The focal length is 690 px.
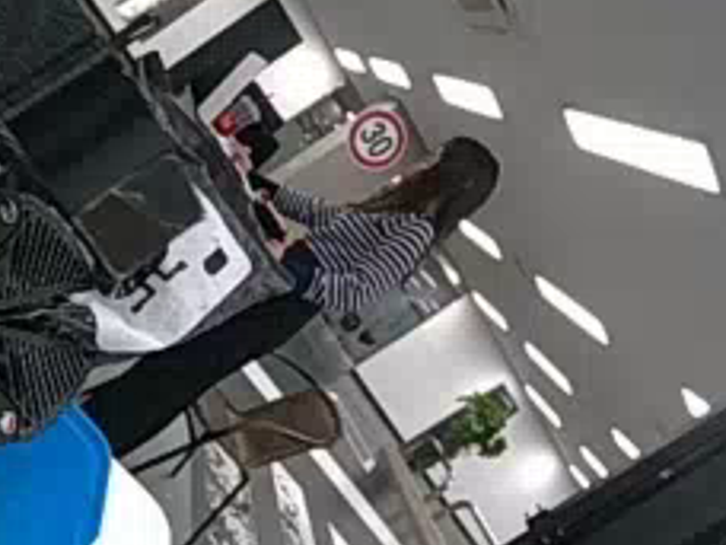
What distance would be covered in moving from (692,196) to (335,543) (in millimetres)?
2908

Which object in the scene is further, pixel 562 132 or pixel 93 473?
pixel 562 132

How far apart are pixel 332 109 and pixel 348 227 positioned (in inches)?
217.59

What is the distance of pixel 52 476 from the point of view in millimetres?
531

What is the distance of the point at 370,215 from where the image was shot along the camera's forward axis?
2033 millimetres

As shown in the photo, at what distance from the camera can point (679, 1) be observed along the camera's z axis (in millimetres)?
2917

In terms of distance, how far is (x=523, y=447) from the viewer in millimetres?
7491

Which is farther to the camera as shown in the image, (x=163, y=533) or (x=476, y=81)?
(x=476, y=81)

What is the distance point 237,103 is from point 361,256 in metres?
0.765

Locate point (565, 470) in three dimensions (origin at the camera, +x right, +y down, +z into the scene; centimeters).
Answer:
(211.9, 209.2, 735.0)

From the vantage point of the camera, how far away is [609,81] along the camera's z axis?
372.8 centimetres

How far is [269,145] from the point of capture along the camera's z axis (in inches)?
99.33

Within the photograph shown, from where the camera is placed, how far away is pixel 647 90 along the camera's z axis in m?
3.471

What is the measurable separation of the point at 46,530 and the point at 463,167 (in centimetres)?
166.6

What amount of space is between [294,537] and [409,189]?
2.466 m

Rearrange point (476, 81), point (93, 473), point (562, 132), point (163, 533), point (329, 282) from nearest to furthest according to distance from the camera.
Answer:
1. point (93, 473)
2. point (163, 533)
3. point (329, 282)
4. point (562, 132)
5. point (476, 81)

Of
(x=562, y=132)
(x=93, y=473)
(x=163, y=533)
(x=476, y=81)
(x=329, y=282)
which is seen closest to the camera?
(x=93, y=473)

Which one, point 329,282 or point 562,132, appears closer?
point 329,282

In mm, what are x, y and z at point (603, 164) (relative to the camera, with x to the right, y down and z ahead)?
(1435, -645, 4316)

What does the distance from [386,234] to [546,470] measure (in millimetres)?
6145

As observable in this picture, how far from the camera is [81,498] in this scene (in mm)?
494

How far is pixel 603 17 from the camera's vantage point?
344.1 cm

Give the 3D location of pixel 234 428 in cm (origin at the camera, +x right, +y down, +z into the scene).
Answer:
(-42.4, 51.3, 221.8)
